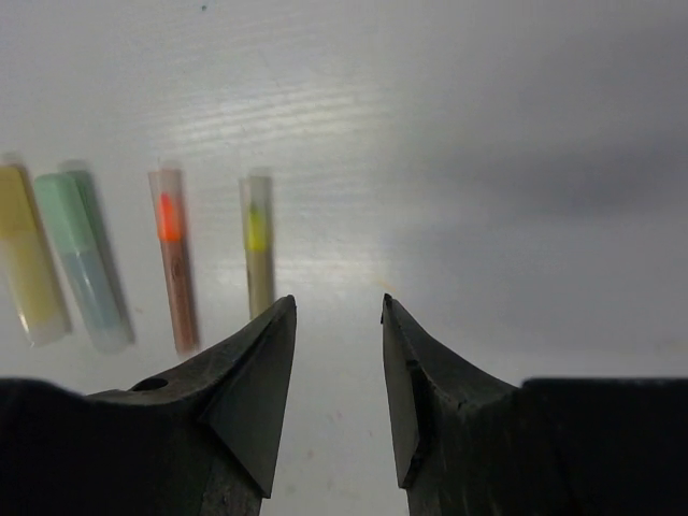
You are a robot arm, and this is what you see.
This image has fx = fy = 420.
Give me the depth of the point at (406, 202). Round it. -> Roughly 21 cm.
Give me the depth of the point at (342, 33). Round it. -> Roughly 19 cm.
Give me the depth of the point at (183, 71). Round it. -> Roughly 21 cm.
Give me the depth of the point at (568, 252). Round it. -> Roughly 20 cm.
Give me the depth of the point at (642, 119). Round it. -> Roughly 17 cm.
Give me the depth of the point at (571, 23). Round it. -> Roughly 17 cm.
